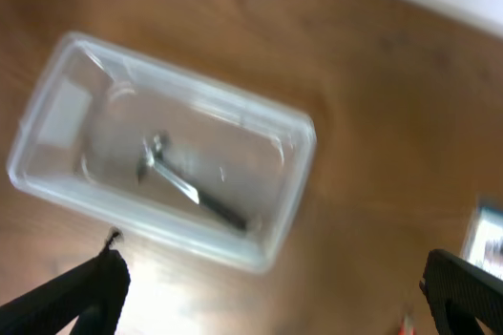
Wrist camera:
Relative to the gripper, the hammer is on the left.
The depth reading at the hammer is 455mm.
